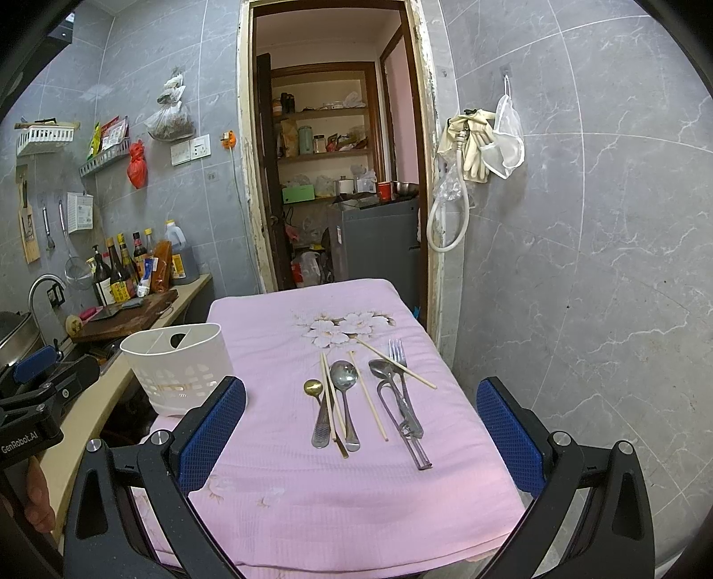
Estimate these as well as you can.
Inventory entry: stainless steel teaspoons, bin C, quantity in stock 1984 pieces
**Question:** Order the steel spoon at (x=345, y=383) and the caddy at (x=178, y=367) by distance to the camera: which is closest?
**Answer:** The caddy

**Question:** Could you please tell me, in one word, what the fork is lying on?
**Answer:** Cloth

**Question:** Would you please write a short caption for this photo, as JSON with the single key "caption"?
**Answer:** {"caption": "Spoons, chopsticks and a fork laid out in a grey-tiled kitchen"}

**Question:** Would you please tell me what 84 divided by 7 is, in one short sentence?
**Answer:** 84 divided by 7 is 12.

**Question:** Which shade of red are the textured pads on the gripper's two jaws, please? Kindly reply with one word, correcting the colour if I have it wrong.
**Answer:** Blue

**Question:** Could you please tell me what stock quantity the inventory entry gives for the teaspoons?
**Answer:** The entry gives a stock quantity of 1984 pieces.

